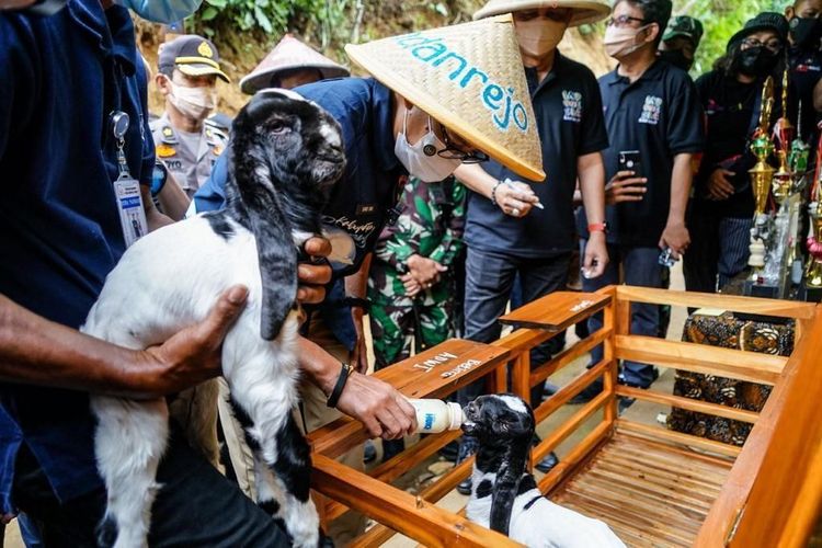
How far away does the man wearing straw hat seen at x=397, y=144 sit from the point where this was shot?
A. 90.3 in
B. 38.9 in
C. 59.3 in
C
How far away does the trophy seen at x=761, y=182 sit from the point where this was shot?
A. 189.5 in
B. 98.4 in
B
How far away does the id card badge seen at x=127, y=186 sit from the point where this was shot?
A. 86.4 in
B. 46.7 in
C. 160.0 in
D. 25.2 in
B
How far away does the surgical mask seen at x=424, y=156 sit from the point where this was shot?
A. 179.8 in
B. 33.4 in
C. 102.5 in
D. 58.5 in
D
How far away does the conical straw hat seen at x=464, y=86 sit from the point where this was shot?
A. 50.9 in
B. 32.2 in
A
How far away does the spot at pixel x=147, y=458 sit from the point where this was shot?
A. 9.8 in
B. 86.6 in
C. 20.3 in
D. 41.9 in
D
